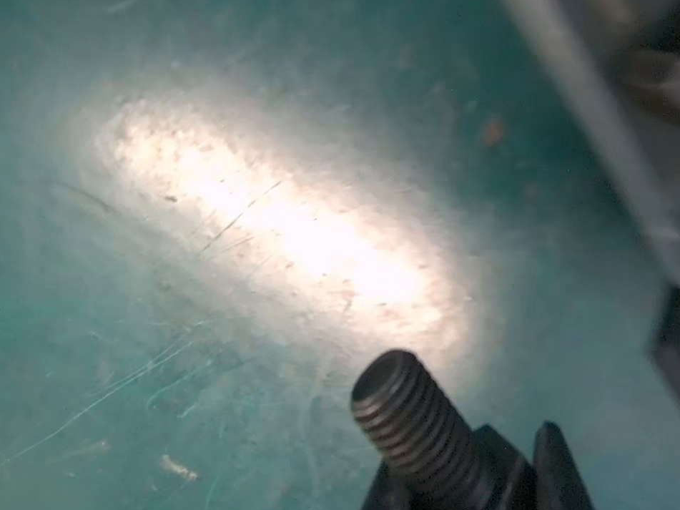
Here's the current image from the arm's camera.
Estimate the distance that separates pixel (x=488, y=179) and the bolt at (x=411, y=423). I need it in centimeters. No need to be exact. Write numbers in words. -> eight centimetres
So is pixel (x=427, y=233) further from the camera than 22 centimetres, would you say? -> no
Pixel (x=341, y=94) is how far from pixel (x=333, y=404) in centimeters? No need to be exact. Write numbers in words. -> ten centimetres
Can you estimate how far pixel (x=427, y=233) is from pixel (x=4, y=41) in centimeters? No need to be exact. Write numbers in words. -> thirteen centimetres
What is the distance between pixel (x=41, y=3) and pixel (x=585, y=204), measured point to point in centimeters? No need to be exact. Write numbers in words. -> sixteen centimetres
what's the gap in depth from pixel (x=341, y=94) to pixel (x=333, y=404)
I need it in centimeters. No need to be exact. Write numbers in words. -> four centimetres
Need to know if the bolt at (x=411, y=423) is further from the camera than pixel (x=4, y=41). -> no
